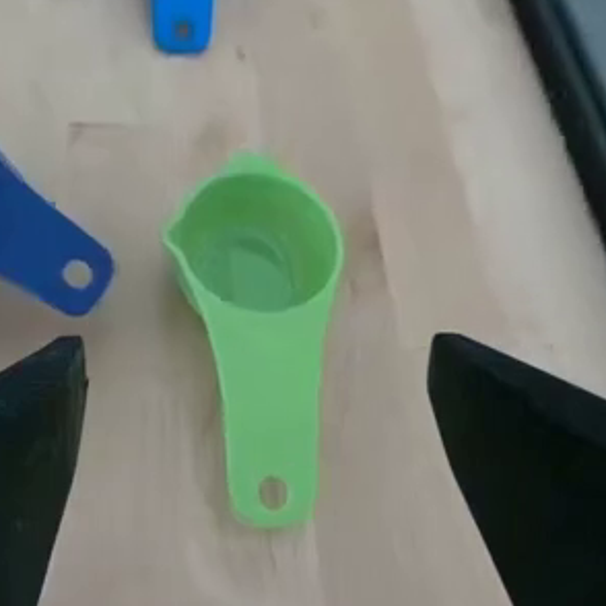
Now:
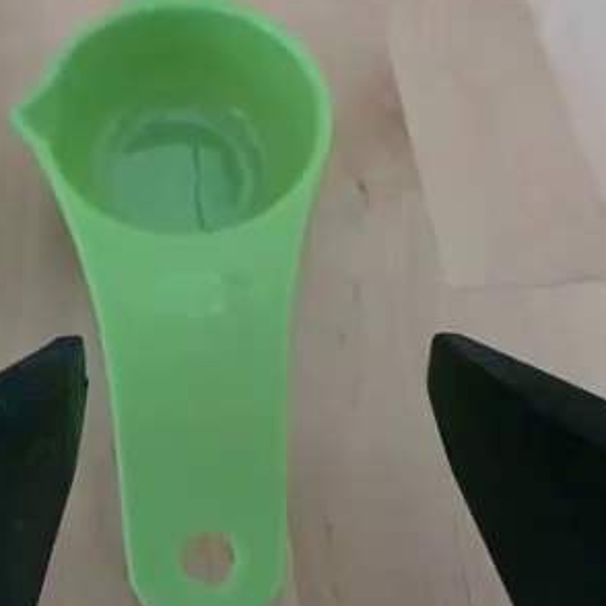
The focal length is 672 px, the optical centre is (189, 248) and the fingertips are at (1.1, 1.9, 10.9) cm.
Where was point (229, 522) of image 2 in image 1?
[285, 472]
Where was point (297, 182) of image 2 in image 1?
[325, 285]
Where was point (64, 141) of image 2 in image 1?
[187, 250]
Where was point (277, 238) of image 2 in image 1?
[313, 317]
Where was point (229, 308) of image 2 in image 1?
[289, 355]
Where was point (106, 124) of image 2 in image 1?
[202, 238]
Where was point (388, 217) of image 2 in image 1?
[368, 305]
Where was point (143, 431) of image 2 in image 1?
[241, 420]
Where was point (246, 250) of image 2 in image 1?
[297, 323]
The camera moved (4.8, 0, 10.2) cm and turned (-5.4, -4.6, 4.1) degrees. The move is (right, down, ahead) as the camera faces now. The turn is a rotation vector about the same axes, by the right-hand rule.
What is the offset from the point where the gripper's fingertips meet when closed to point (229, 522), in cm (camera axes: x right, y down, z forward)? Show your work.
Same point in image 1: (285, 472)
Lens distortion: small
With the camera's turn undone = (285, 472) rotated by (5.4, 4.6, -4.1) degrees = (351, 397)
Parallax in y = 397 - 522 = -125 px
Pixels from centre = 397 - 248 = 149 px
Depth = (focal length · move down - pixels from centre · move ahead) / parallax = (672 · 0 - 149 · 10.2) / (-125) = (0 - 1519.8) / (-125) = -1519.8 / (-125) = 12.2 cm
Right of the camera = (x - centre x) · depth / focal length = (229 - 189) · 12.2 / 672 = 0.7 cm
Down from the camera = (y - centre y) · depth / focal length = (522 - 248) · 12.2 / 672 = 5.0 cm
From the fingertips = (right, down, depth) - fingertips = (0.7, 5.0, 12.2) - (1.1, 1.9, 10.9) = (-0.4, 3.1, 1.3) cm
Would the fingertips close on that exact spot? no
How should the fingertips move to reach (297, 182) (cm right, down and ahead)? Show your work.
Same point in image 1: (325, 285)
Lens distortion: small
With the camera's turn undone = (325, 285) rotated by (5.4, 4.6, -4.1) degrees = (382, 210)
Parallax in x = 382 - 297 = 85 px
Pixels from centre = 382 - 189 = 193 px
Depth = (focal length · move right - pixels from centre · move ahead) / parallax = (672 · 4.8 - 193 · 10.2) / 85 = (3225.6 - 1968.6) / 85 = 1257 / 85 = 14.8 cm
Right of the camera = (x - centre x) · depth / focal length = (297 - 189) · 14.8 / 672 = 2.4 cm
Down from the camera = (y - centre y) · depth / focal length = (182 - 248) · 14.8 / 672 = -1.5 cm
From the fingertips = (right, down, depth) - fingertips = (2.4, -1.5, 14.8) - (1.1, 1.9, 10.9) = (1.3, -3.4, 3.9) cm
Would the fingertips close on that exact spot? no
